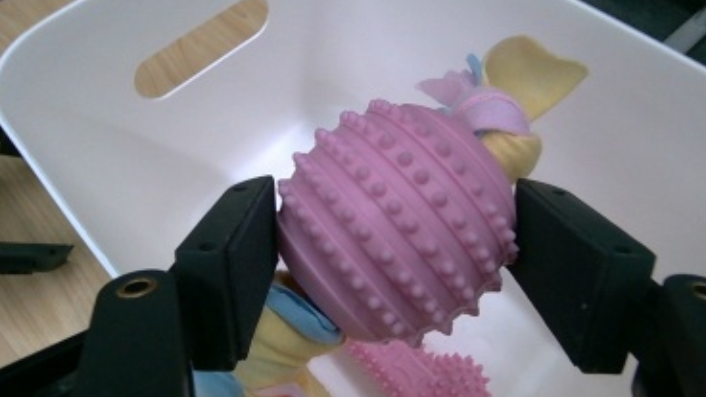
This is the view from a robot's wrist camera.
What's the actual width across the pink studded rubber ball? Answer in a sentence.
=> The estimated width of the pink studded rubber ball is 5.0 centimeters.
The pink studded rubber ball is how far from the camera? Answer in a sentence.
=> In this image, the depth of the pink studded rubber ball is roughly 8.1 centimeters.
